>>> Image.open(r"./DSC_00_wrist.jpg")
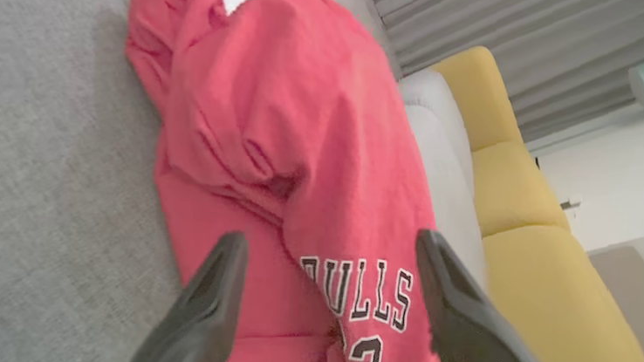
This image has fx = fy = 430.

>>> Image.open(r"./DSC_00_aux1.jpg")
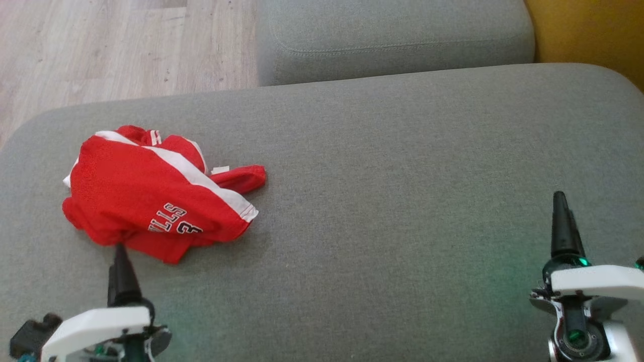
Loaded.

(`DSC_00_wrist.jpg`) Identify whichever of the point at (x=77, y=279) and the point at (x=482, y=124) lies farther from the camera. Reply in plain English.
I think the point at (x=482, y=124).

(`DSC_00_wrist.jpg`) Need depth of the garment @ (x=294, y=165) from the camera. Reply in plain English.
5.6 inches from the camera.

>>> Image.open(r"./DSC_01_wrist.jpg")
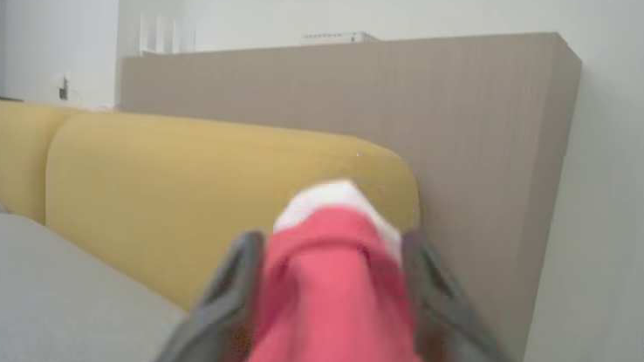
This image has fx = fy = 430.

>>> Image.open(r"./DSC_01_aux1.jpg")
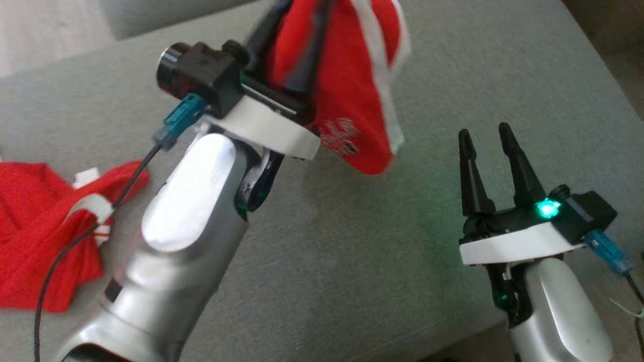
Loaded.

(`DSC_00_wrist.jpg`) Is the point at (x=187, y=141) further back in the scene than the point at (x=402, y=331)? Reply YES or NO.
NO

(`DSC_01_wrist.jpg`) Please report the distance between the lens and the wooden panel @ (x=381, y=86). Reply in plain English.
I'd say 36.5 inches.

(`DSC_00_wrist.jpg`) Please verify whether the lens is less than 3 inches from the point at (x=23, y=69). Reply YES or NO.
NO

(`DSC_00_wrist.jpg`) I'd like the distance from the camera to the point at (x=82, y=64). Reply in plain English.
It's 7.3 inches away.

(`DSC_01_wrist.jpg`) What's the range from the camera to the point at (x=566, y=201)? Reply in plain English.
Somewhere near 35.2 inches.

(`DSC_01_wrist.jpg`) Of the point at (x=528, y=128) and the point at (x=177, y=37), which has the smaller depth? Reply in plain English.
The point at (x=528, y=128), by the look of it.

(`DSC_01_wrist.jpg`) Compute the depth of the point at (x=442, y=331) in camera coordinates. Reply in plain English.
The camera is 3.1 inches from the point at (x=442, y=331).

